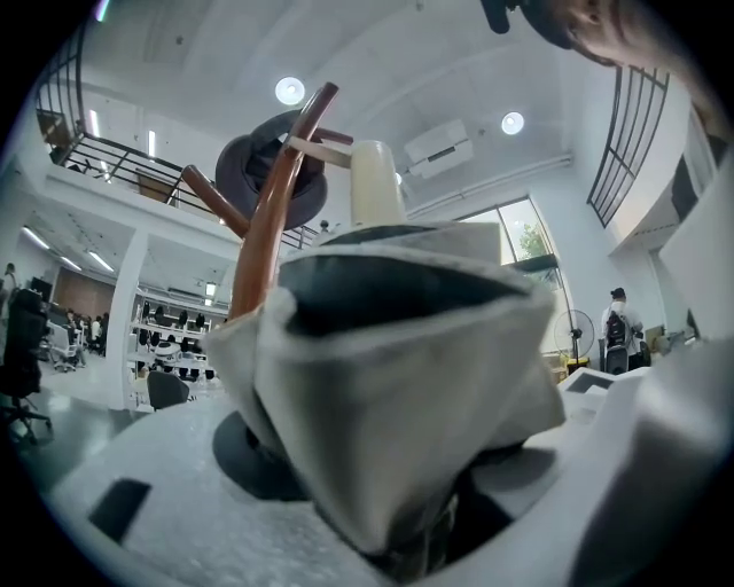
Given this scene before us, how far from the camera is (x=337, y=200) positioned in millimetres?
4326

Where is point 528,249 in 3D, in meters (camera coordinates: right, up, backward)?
(3.835, 1.010, -3.289)

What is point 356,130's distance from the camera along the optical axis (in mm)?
2817

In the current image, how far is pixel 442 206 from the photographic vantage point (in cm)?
403.4

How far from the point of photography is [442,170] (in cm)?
348.7

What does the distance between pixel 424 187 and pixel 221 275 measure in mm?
4989

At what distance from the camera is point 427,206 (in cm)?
411.3

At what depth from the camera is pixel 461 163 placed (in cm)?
331.5

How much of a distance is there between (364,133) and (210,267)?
13.376ft

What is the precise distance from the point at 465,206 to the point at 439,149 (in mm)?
1568

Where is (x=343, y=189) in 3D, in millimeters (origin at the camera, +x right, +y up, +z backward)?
(-723, 2722, -4237)

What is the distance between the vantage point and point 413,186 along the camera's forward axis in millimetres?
3937

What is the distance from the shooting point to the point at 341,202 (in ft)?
14.46

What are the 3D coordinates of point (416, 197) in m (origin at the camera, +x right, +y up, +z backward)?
(1.203, 2.415, -4.088)

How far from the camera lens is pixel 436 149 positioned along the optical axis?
2.94 m
